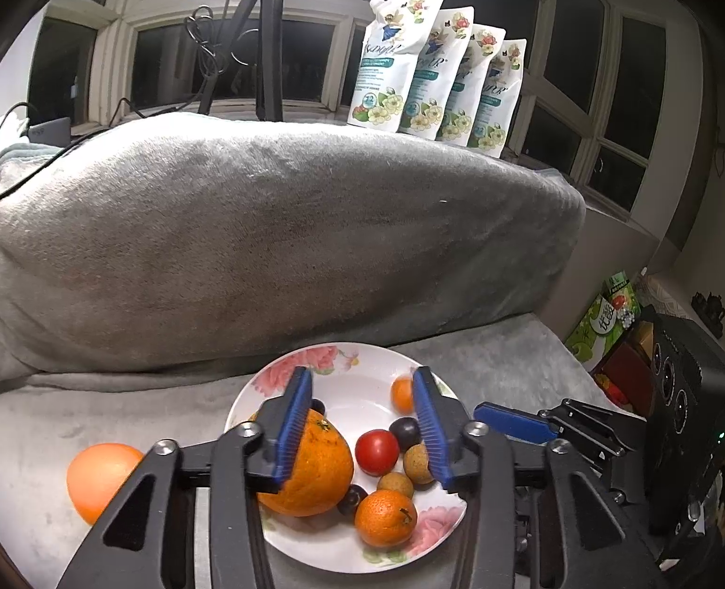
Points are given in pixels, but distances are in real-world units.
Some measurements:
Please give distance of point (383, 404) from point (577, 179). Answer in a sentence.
As the crow flies, point (383, 404) to point (577, 179) is 76.9 in.
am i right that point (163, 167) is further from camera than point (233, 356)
no
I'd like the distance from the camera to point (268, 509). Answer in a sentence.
In camera coordinates, point (268, 509) has a depth of 5.2 in.
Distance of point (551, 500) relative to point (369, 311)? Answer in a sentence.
Between point (369, 311) and point (551, 500), the distance is 8.2 in.
